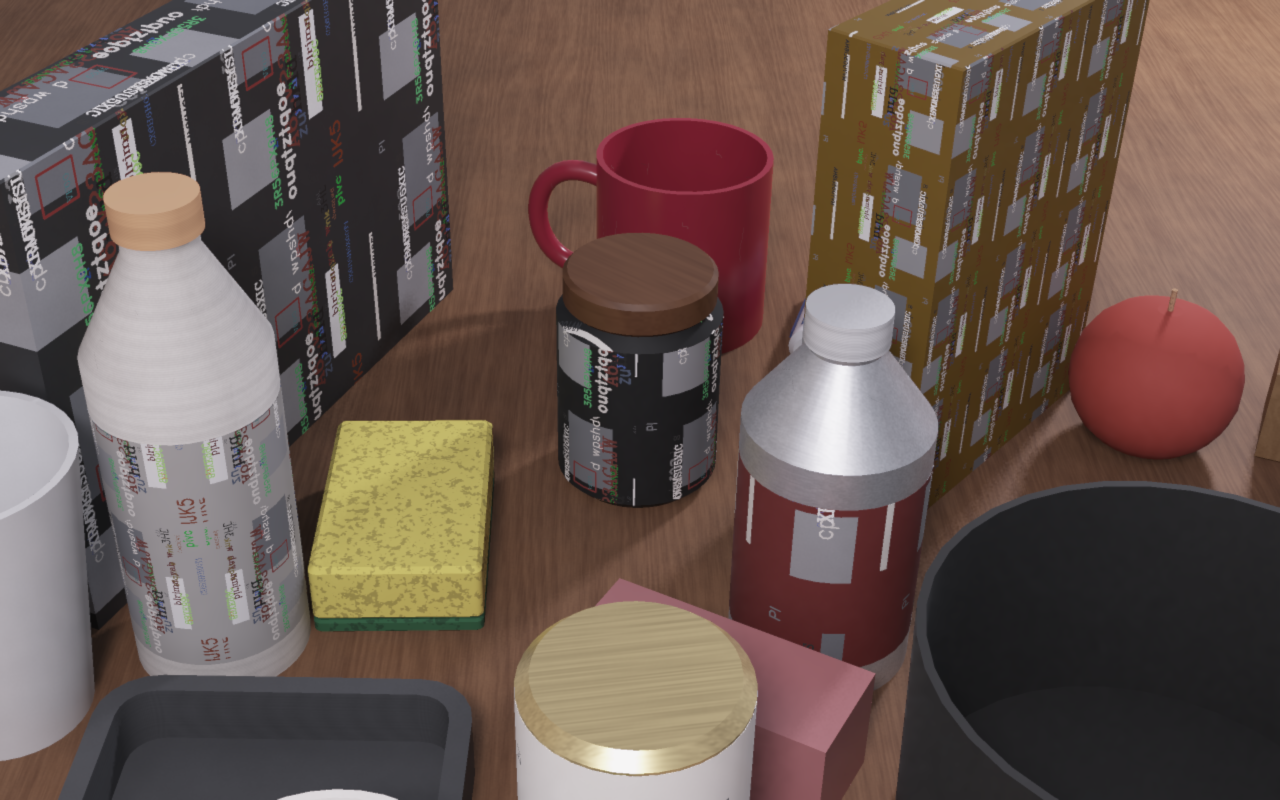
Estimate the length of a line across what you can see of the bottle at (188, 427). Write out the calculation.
Real span: about 6.3 cm
Endpoints: (94, 440), (284, 415)
Span in the image = sqrt((284 - 94)^2 + (440 - 415)^2) = 192 px
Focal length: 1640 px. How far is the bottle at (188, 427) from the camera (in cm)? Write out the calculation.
Depth = focal length * real span / span in the image = 1640 * 6.3 / 192 = 53.8 cm
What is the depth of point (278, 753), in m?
0.58
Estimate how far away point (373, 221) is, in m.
0.76
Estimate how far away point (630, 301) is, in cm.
64.6
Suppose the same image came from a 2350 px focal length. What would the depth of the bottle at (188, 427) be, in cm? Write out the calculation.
Depth = focal length * real span / span in the image = 2350 * 6.3 / 192 = 77.1 cm
